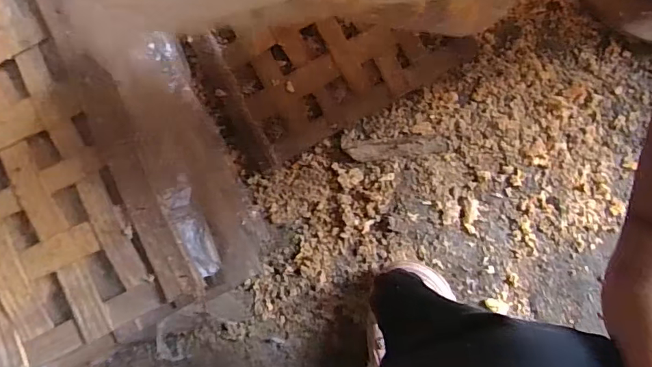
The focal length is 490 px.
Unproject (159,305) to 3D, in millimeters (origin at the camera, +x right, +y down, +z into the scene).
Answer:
(-153, 113, 495)

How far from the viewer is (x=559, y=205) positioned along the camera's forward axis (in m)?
0.61

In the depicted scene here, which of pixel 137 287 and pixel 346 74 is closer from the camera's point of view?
pixel 137 287

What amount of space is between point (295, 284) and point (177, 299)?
20.2 centimetres

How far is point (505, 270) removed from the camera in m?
0.61

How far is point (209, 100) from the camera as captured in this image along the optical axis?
0.68 metres

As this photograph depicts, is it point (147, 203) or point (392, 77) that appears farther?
point (392, 77)

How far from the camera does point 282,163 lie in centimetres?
67.1

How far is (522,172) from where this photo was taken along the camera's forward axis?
61.5cm

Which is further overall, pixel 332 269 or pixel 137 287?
pixel 332 269

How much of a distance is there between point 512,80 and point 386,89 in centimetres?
17.0

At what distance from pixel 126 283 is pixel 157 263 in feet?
0.13

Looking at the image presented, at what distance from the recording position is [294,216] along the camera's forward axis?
66.8 cm

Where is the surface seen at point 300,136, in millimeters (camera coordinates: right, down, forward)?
(-31, -64, 666)

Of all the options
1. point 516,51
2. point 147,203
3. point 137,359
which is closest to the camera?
point 147,203

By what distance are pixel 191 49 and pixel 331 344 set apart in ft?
1.42

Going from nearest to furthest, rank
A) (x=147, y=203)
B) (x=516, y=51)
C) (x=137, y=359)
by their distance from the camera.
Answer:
(x=147, y=203), (x=516, y=51), (x=137, y=359)

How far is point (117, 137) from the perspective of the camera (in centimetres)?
48.5

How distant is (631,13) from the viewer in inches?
22.19

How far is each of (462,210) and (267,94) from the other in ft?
1.00

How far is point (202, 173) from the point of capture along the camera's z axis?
56.8 centimetres

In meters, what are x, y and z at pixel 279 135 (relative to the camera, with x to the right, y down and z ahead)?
(-0.060, -0.065, 0.670)

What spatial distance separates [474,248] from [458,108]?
0.19 m
